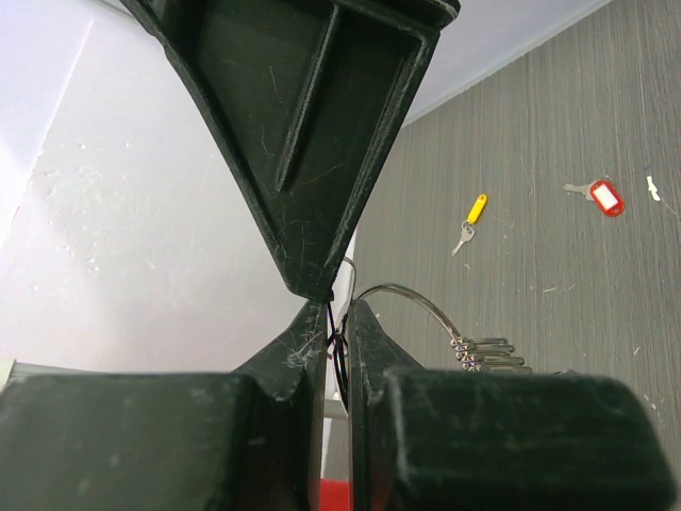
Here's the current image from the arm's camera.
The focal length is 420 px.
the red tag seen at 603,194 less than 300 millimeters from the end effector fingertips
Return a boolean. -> False
